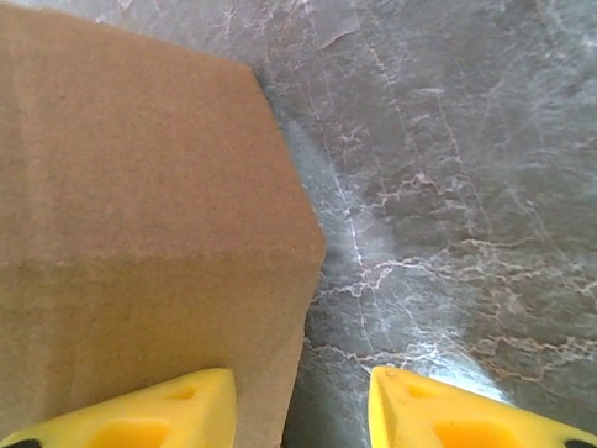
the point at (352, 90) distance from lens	0.10 m.
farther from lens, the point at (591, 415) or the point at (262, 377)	The point at (262, 377).
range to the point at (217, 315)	0.09 m.
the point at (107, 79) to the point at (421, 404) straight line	0.08 m.
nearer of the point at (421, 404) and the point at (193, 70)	The point at (421, 404).
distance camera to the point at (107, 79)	0.09 m.
